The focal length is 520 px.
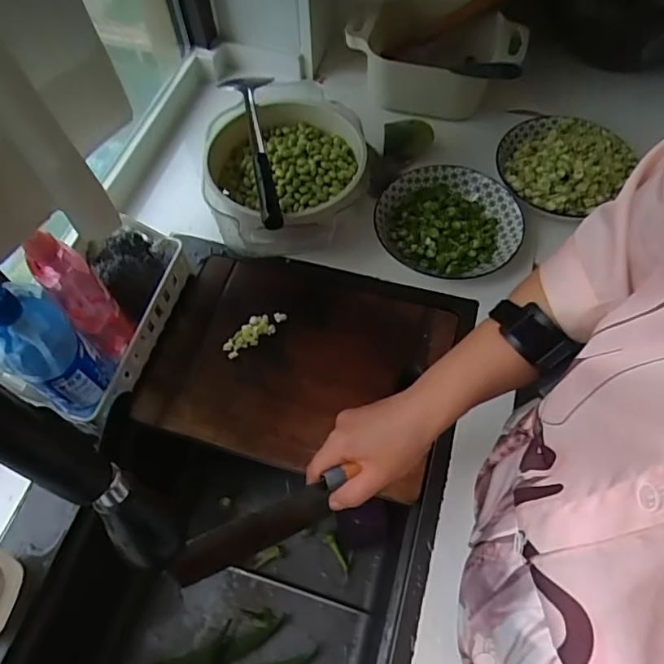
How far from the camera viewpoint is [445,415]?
43.7 cm

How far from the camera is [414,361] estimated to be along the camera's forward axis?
66.1 cm

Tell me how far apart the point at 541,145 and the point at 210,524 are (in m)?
0.773

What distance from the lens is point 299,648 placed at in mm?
677

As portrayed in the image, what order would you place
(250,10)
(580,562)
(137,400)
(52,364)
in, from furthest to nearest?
1. (250,10)
2. (137,400)
3. (52,364)
4. (580,562)

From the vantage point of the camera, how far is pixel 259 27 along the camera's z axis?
90.1cm

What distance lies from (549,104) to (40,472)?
0.947 m

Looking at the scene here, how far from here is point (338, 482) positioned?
0.458 meters

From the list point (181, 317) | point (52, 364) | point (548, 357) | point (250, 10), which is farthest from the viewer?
point (250, 10)

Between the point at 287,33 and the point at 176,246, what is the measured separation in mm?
459

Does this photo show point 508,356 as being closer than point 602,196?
Yes

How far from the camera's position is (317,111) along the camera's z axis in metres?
0.756

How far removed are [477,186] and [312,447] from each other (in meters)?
0.458

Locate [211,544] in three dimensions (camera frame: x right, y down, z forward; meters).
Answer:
(-0.101, 0.180, 0.437)

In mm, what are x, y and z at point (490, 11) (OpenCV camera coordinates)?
(267, -540, 874)

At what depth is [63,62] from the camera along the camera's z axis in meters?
0.521

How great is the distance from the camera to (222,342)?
67.9 centimetres

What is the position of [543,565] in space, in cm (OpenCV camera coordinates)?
(12.1, 13.3, 29.5)

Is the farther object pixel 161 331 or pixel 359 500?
pixel 161 331

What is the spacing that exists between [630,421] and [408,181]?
0.587 m

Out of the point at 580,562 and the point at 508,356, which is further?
the point at 508,356

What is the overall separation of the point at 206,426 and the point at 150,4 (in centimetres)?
72.5

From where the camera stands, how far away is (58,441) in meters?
0.254
